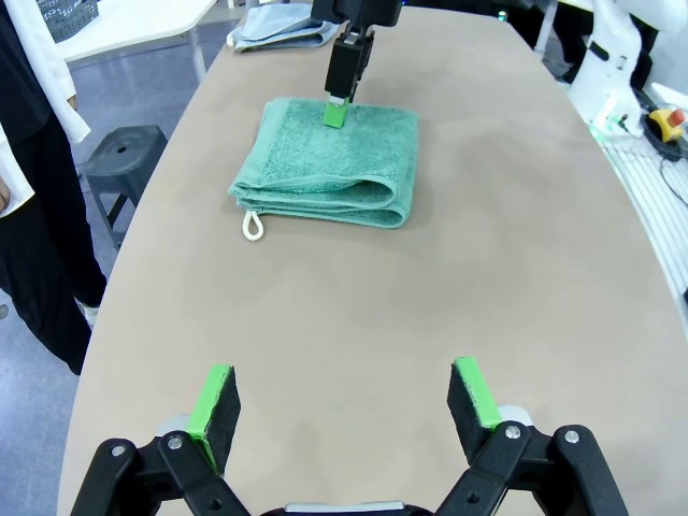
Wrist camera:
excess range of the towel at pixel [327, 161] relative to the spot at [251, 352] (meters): 0.09
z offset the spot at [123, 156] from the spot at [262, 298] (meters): 0.82
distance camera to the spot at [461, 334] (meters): 0.31
